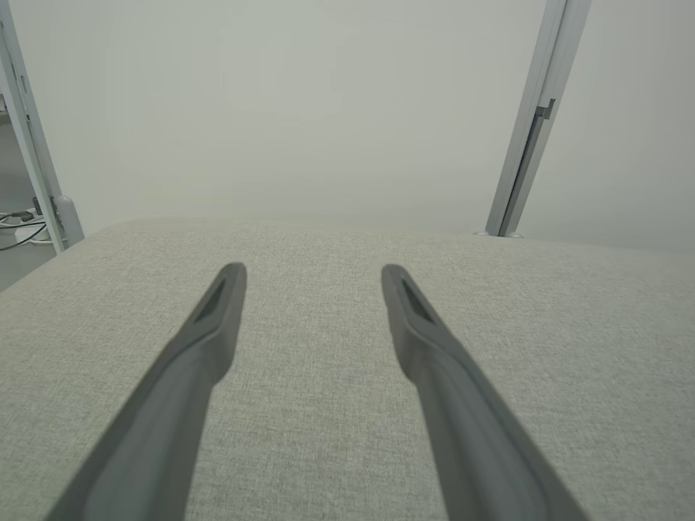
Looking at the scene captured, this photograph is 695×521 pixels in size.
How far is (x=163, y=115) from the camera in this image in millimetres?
671

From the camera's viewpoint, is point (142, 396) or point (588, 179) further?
point (588, 179)

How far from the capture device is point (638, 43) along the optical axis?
1.870 ft

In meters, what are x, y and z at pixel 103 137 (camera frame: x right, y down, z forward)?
(-0.511, -0.258, 0.703)

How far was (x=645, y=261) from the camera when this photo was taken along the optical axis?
0.398 meters

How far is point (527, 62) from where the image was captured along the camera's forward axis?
593 mm

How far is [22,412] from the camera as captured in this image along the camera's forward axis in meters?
0.202

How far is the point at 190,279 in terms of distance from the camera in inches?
12.72

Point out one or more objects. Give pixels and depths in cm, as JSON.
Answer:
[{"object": "metal frame leg", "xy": [31, 130], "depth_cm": 72.6}]

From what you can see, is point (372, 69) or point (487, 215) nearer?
point (372, 69)

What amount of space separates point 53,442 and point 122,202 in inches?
28.64

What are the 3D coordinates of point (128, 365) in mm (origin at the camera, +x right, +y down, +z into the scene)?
(-150, 72, 236)

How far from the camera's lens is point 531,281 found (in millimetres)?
348

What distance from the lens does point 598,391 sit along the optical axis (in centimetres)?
23.8

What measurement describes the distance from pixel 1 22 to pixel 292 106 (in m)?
0.601

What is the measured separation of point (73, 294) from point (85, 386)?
123 millimetres

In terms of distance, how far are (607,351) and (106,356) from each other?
0.360 m

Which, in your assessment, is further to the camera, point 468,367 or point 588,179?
point 588,179
